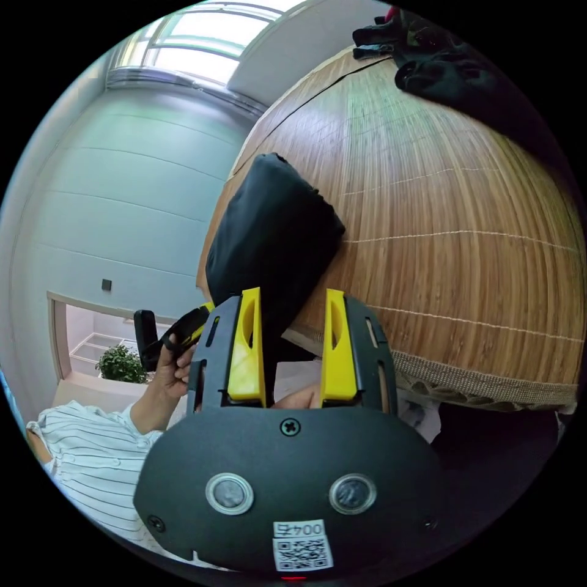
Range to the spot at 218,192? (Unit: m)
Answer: 1.819 meters
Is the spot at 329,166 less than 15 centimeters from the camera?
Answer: no
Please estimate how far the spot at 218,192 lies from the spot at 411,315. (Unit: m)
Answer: 2.404 meters
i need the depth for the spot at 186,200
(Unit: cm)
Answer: 161.9 centimeters
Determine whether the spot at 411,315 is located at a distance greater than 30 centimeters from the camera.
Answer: no
